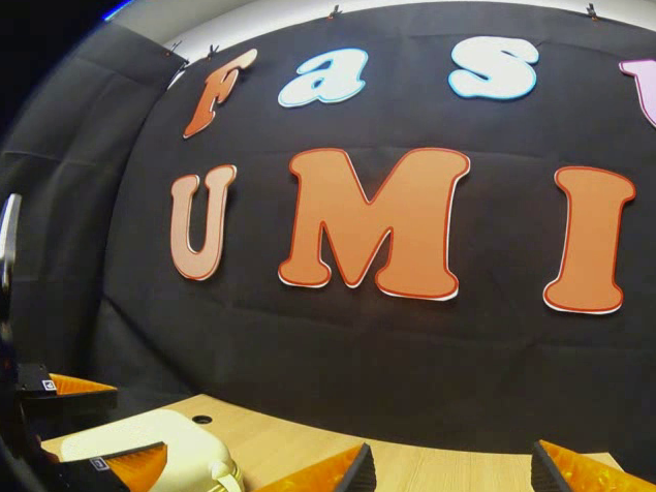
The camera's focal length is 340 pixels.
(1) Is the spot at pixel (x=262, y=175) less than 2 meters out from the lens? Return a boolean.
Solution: true
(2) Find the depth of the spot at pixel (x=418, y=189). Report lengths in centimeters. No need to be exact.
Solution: 58 centimeters
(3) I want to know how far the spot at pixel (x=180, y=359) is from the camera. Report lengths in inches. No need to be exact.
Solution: 33 inches
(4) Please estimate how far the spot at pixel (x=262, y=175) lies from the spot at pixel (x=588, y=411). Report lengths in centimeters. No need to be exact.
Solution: 89 centimeters
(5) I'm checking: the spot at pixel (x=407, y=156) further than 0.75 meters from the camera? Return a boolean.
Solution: false
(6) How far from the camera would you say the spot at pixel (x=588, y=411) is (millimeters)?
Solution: 406 millimeters
